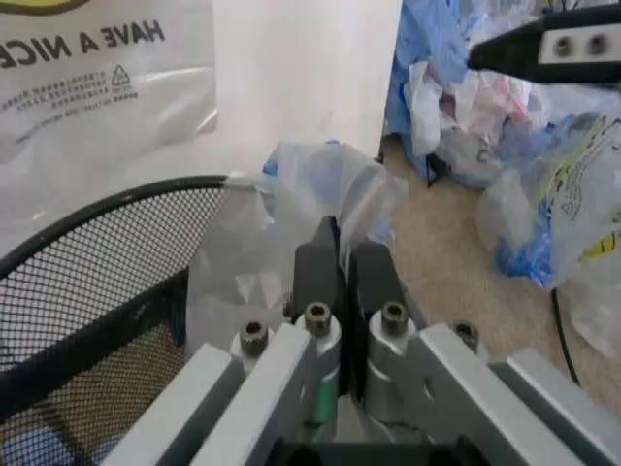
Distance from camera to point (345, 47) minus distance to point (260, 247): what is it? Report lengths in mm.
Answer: Around 301 millimeters
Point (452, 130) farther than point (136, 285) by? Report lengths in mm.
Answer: Around 289 millimeters
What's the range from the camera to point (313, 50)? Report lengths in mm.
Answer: Around 476 millimeters
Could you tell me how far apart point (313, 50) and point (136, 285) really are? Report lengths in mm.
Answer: Around 360 millimeters
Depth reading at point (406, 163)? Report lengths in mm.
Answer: Around 788 millimeters
